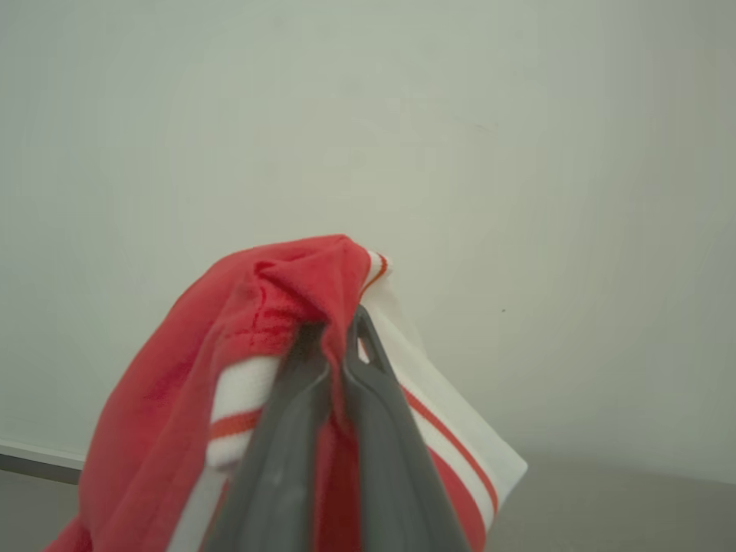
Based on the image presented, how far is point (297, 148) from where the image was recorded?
608 mm

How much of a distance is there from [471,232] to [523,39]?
0.296 meters

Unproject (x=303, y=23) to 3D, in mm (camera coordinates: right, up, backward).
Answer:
(-98, 379, -577)

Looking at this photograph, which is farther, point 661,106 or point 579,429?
point 579,429

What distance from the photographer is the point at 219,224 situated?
617mm

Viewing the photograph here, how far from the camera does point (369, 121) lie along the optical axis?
609 millimetres

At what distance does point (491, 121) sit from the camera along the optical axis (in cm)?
61.4

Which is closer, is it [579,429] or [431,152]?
[431,152]

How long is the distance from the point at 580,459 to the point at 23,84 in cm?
119.0

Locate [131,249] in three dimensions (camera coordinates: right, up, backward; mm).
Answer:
(-399, 45, -609)

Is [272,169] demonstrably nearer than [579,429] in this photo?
Yes

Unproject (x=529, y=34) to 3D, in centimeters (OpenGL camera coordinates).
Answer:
(24.2, 36.3, -58.8)

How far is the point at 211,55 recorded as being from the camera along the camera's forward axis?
573 mm

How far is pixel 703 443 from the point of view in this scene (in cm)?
77.1

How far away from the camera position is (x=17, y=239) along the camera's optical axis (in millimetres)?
587

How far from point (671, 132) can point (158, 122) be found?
82.0cm

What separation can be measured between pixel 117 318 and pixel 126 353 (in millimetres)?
64

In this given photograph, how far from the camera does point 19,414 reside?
2.073 ft

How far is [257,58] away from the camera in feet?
1.902

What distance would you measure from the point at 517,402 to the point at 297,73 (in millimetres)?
694

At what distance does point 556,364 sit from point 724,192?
15.97 inches
